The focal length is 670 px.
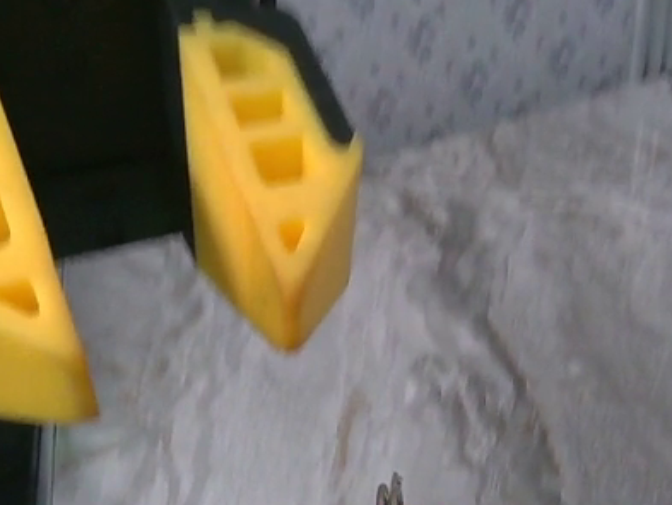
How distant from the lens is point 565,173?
0.653 meters

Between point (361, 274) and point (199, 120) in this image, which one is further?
point (361, 274)

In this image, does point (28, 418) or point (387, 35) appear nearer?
point (28, 418)

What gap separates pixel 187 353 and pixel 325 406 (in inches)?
5.38

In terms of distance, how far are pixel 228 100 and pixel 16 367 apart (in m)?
0.059

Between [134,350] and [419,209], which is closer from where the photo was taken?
[134,350]

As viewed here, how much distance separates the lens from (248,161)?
11.8 centimetres

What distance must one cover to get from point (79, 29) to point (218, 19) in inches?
1.19

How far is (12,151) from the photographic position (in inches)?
4.30

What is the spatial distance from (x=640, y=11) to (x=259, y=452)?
68.7cm

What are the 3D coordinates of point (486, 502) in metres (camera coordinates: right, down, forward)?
(0.090, 0.149, 0.384)

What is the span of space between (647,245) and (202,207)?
0.492 metres

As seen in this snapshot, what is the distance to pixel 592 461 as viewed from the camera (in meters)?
0.392

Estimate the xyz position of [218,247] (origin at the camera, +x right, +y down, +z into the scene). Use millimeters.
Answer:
(-23, -1, 135)

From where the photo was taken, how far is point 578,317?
49.1cm

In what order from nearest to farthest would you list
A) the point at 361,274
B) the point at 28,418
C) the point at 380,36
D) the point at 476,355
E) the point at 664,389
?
the point at 28,418 → the point at 664,389 → the point at 476,355 → the point at 361,274 → the point at 380,36

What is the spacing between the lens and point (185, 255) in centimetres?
65.5

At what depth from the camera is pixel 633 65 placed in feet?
2.737

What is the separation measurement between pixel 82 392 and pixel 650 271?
509mm

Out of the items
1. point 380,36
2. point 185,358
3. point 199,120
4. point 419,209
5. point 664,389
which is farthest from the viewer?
point 380,36

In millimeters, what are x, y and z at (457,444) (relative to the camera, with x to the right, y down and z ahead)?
(78, 124, 421)

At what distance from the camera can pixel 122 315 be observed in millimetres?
597

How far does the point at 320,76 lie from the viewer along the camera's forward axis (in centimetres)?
13.3
